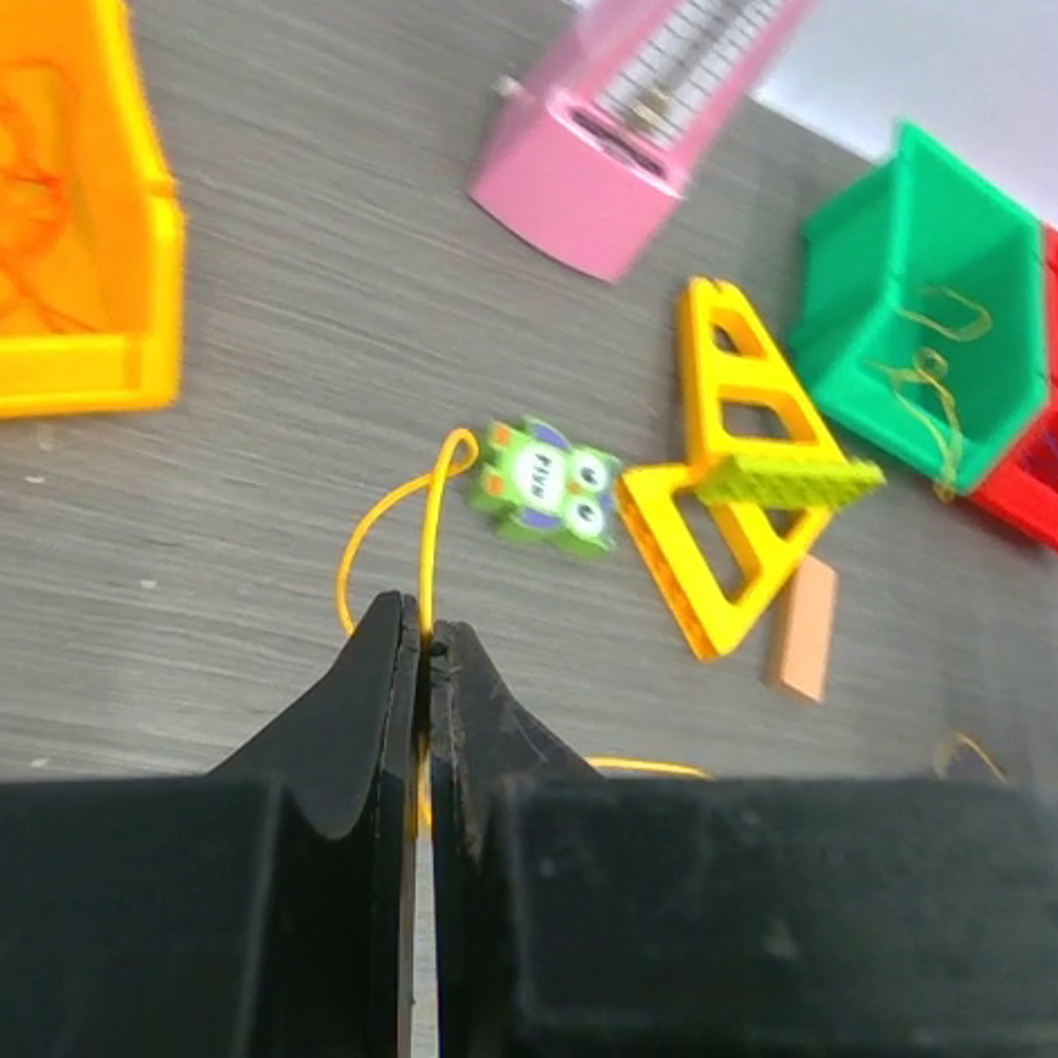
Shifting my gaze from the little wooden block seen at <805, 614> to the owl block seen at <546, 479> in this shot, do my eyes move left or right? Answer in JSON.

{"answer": "left"}

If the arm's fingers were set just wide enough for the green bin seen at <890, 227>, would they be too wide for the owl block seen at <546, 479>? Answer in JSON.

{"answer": "yes"}

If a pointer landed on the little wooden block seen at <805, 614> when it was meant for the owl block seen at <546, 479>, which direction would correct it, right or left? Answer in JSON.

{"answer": "left"}

